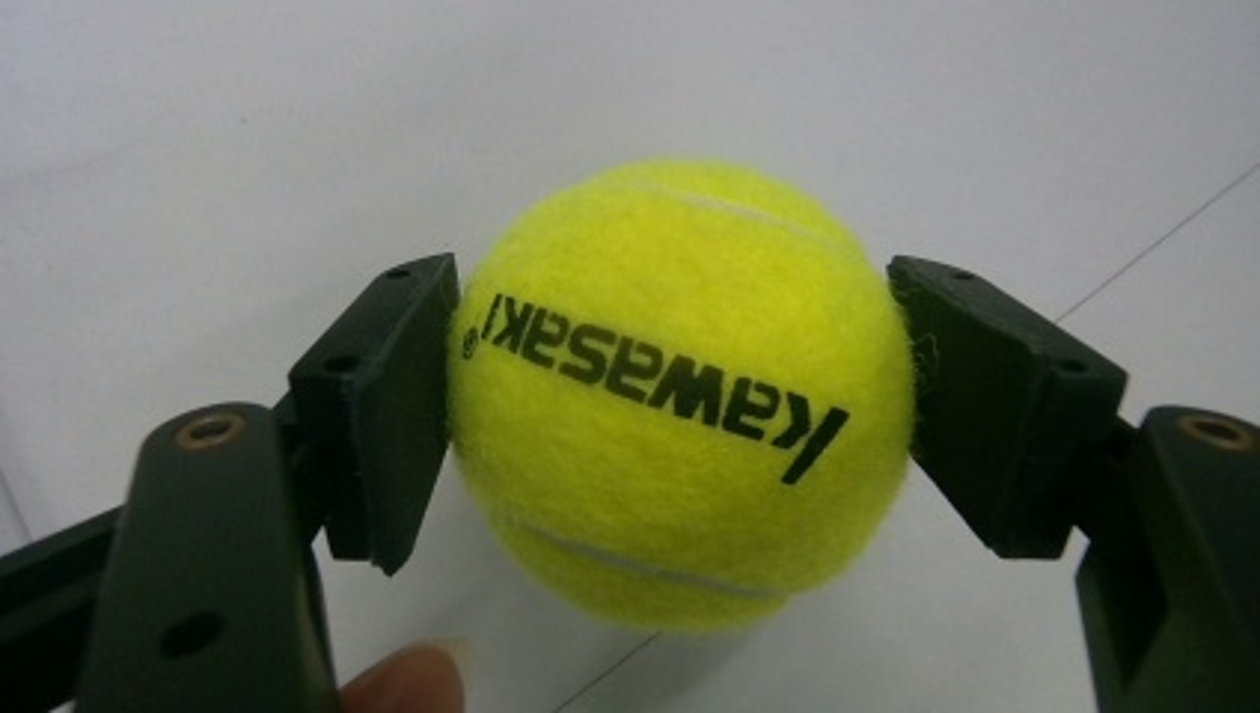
How much is the width of the tennis ball near column 684, row 393? Report lengths in cm.
7 cm.
Tell me how far into the scene the tennis ball near column 684, row 393 sits, measured from the camera. Report lengths in cm.
8 cm.
